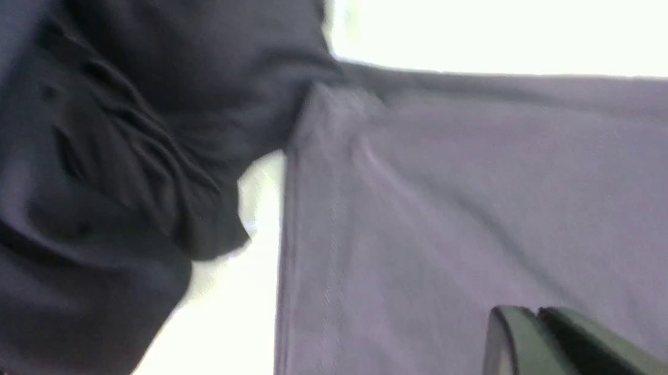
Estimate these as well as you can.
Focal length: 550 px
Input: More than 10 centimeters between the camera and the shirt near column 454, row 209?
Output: yes
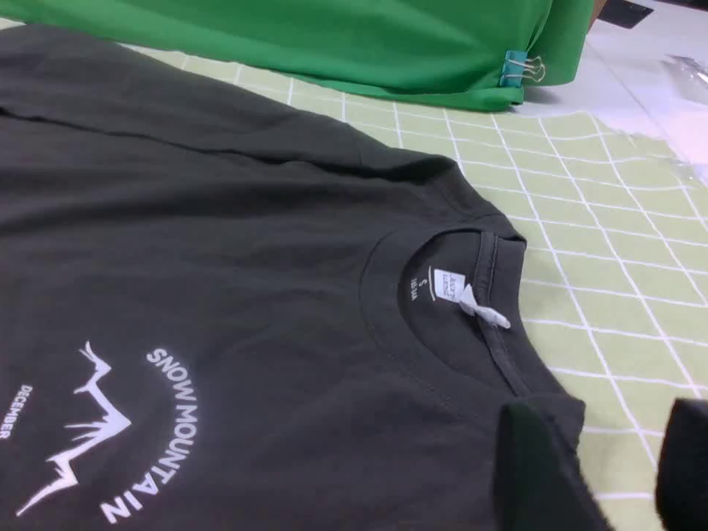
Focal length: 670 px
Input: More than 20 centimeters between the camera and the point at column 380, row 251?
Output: yes
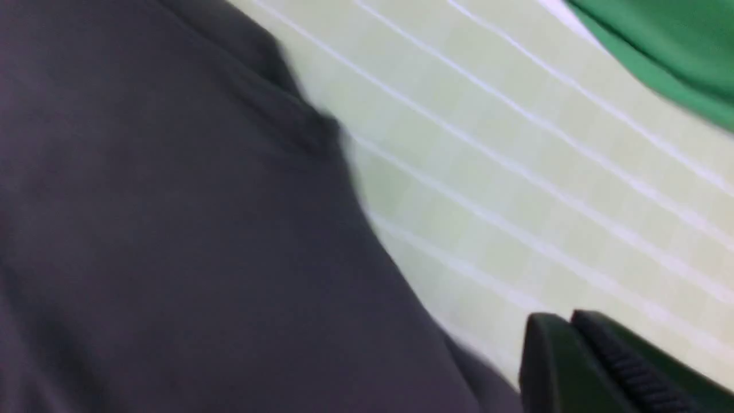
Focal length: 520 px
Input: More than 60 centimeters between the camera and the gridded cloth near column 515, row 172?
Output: no
